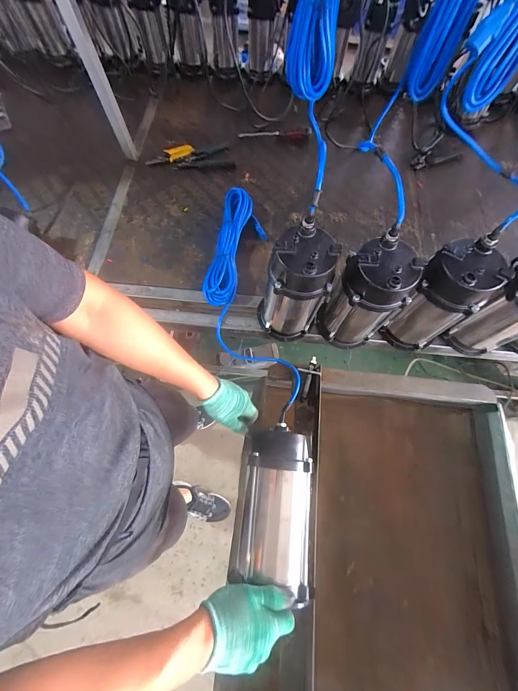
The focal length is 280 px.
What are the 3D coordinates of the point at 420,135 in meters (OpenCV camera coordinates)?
(0.552, -0.720, 0.945)

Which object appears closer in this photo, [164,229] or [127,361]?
[127,361]

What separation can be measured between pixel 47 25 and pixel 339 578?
71.60 inches

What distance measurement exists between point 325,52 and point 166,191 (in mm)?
547

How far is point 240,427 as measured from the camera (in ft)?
1.82

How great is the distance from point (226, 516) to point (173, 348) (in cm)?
99.5

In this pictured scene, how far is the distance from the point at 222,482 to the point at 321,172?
124.1 cm

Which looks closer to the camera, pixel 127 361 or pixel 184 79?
pixel 127 361

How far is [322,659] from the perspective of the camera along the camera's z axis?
0.53 metres

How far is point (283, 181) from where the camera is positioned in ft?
2.92

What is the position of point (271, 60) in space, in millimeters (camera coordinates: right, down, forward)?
(43, -991, 961)

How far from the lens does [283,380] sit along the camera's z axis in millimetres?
664

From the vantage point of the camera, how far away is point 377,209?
32.34 inches

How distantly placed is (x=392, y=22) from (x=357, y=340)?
3.048ft

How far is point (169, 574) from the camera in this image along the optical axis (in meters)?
1.12

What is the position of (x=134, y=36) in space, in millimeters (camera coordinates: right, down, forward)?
(-423, -1047, 937)

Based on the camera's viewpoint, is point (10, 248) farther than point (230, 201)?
No

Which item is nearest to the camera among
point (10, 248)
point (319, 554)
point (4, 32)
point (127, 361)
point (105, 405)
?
point (10, 248)

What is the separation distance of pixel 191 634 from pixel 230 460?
97.9 cm

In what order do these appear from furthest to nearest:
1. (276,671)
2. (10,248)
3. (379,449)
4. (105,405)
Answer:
1. (379,449)
2. (276,671)
3. (105,405)
4. (10,248)

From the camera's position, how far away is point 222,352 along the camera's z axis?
4.375 feet

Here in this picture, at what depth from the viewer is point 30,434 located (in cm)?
22.0

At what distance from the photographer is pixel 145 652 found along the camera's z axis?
31.5 cm
